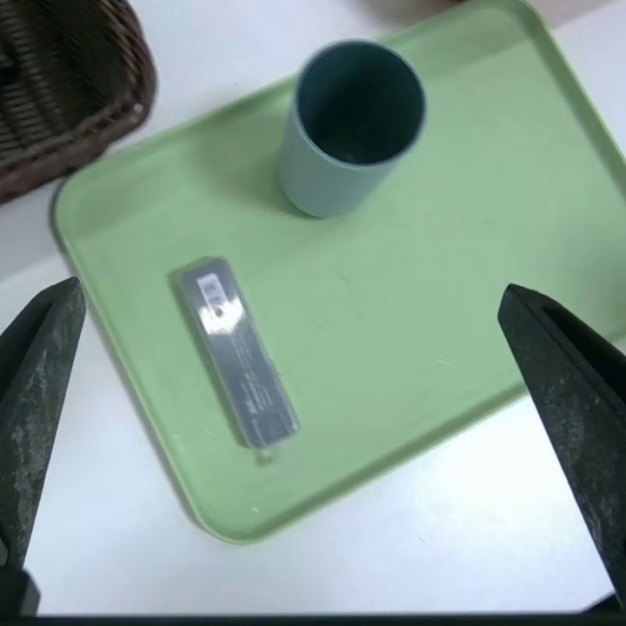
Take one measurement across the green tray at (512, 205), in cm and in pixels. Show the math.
True span ~ 38.7 cm
Edge pixels: (127, 377), (601, 124)
Apparent span = sqrt((601 - 127)**2 + (377 - 124)**2) = 537 px
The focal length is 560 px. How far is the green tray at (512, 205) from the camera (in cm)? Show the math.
Depth = focal length * true span / apparent span = 560 * 38.7 / 537 = 40.4 cm
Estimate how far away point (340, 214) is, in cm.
38.4
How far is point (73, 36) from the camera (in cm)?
36.5
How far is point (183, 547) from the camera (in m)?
0.356
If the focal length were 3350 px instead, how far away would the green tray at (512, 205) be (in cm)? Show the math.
Depth = focal length * true span / apparent span = 3350 * 38.7 / 537 = 241.4 cm
